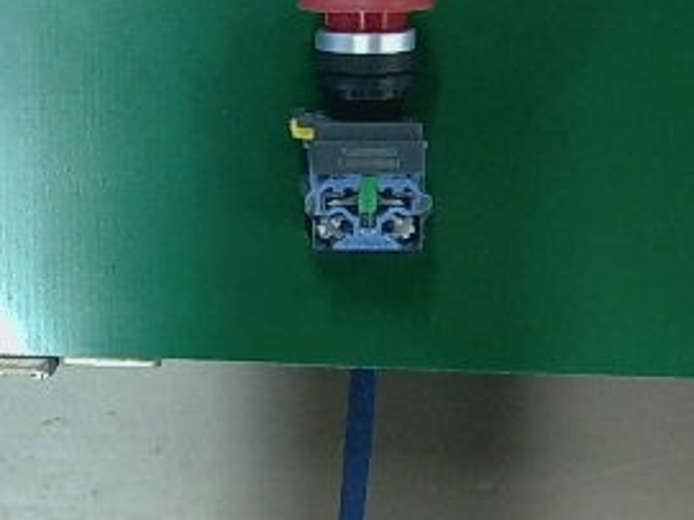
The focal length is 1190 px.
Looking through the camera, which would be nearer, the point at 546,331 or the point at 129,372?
the point at 546,331

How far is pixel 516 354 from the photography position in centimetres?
38.8

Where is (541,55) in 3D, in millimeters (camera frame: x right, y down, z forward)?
(59, -63, 370)

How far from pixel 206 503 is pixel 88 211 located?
15.0cm

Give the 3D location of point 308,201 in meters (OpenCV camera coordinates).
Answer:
(-0.012, -0.018, 0.353)

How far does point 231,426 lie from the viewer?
459 mm

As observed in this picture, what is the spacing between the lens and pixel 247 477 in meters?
0.464

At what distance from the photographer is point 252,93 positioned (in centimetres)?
36.4

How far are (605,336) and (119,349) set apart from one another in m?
0.155

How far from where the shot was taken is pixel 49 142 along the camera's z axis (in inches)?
14.20

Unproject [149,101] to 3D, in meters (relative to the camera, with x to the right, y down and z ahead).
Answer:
(-0.061, -0.049, 0.361)

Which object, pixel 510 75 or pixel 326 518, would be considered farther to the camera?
pixel 326 518

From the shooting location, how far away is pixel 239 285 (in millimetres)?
375

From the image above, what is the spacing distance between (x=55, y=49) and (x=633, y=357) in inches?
8.14

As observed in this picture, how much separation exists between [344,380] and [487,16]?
159mm

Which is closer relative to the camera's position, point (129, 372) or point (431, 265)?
point (431, 265)

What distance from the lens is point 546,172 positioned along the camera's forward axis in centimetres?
37.7

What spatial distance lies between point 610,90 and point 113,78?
0.153 metres

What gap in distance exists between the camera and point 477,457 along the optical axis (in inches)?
18.56

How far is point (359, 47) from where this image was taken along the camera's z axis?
1.157ft

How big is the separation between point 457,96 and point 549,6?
0.126ft
